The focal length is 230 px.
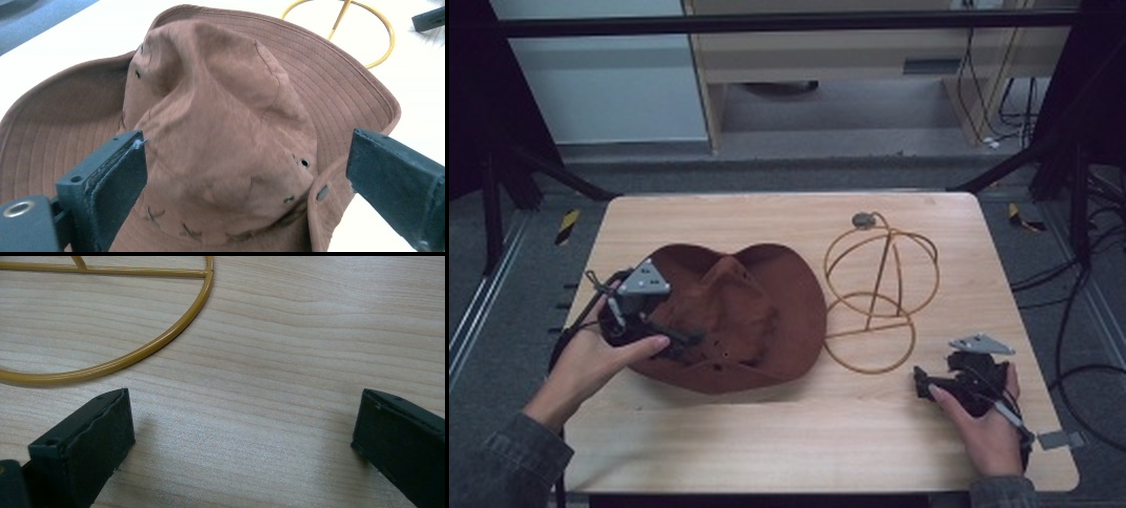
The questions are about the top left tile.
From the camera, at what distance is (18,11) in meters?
1.37

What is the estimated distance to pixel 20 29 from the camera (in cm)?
128.6

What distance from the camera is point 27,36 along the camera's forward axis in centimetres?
125.7

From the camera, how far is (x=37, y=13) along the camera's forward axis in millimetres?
1351

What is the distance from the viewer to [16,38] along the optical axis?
125.2cm
